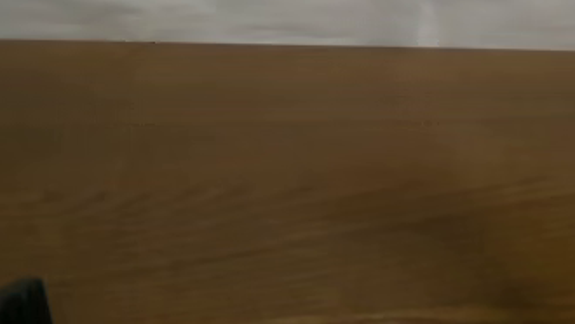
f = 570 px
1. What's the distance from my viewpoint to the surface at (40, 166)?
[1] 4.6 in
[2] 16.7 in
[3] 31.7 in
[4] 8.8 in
2
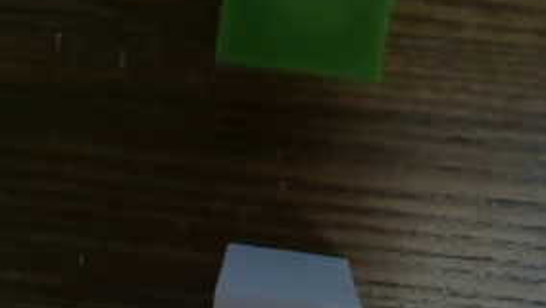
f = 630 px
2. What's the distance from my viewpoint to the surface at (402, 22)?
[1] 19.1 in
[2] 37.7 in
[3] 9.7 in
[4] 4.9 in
4
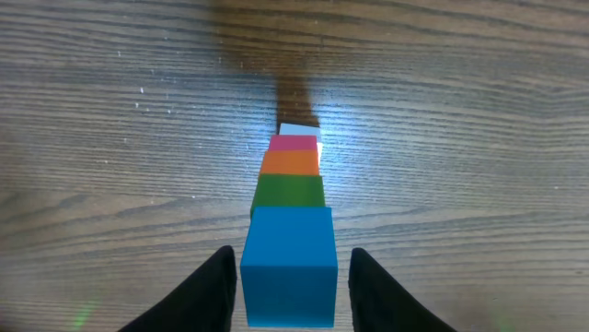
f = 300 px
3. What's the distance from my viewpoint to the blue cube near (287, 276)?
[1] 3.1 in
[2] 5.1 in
1
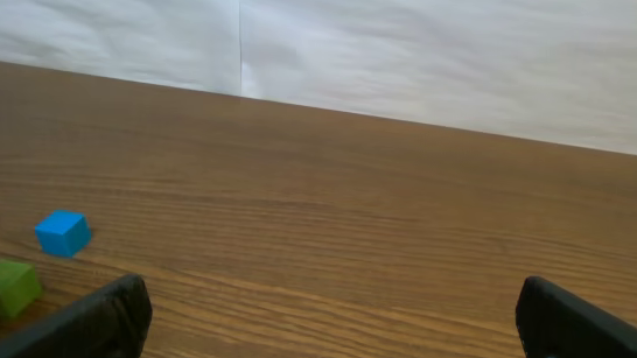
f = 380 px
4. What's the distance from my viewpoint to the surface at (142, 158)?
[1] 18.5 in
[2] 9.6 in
1
